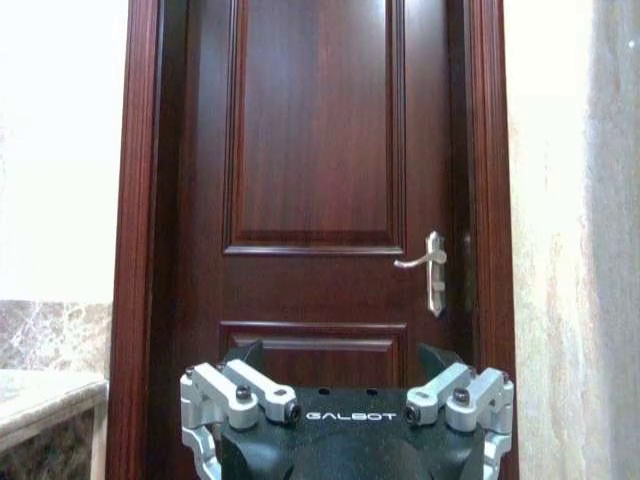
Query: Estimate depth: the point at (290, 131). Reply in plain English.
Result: I'd say 78 cm.
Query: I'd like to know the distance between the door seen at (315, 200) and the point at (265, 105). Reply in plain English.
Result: ~22 cm
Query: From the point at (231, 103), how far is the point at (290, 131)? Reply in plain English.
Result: 16 cm
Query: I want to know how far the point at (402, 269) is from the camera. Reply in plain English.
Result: It's 74 cm away.
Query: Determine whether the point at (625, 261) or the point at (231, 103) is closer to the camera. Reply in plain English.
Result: The point at (625, 261) is in front.
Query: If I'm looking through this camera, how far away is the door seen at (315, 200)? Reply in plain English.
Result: Looks like 77 cm.
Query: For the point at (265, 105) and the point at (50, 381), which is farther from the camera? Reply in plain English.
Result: That's the point at (265, 105).
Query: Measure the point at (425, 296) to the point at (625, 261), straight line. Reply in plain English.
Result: I get 38 cm.
